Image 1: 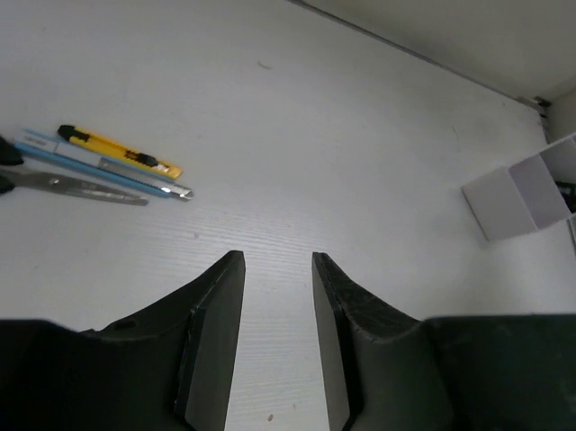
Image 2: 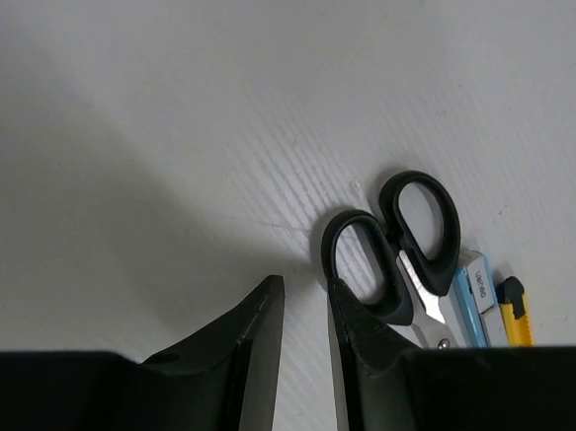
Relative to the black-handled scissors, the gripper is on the left.
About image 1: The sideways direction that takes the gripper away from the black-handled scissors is right.
